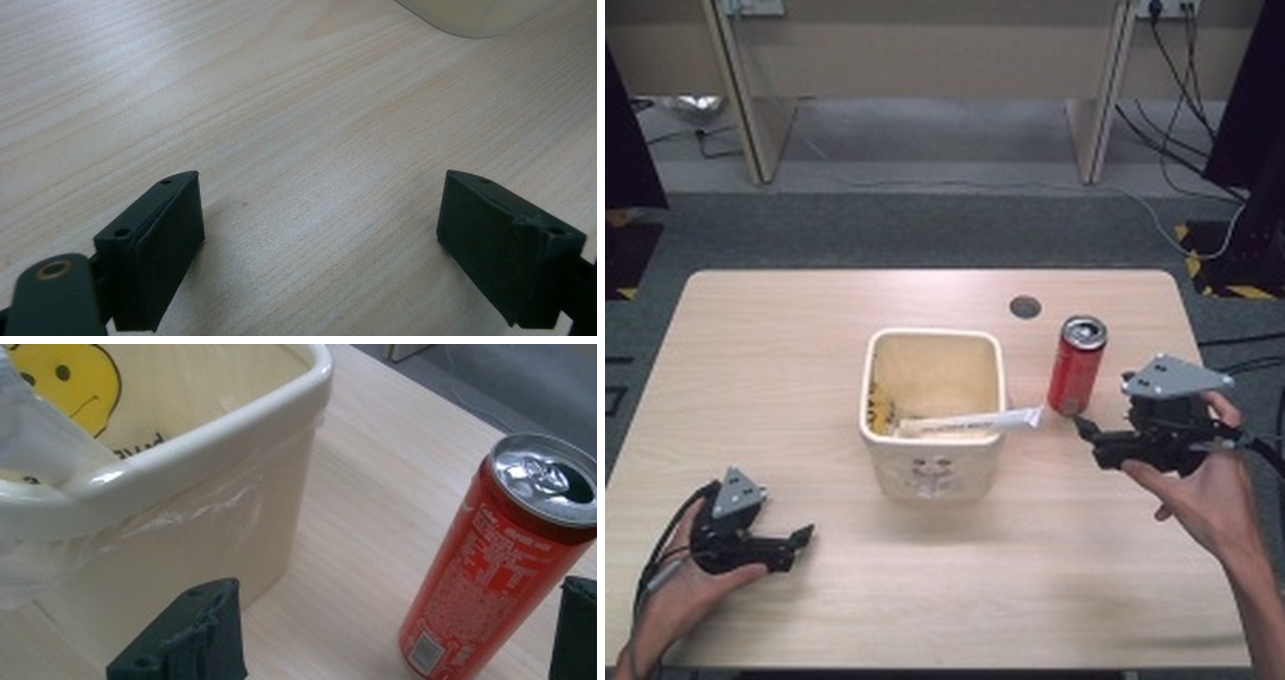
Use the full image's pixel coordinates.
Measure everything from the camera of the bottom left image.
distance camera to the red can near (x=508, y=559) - 19 cm
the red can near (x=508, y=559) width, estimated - 5 cm
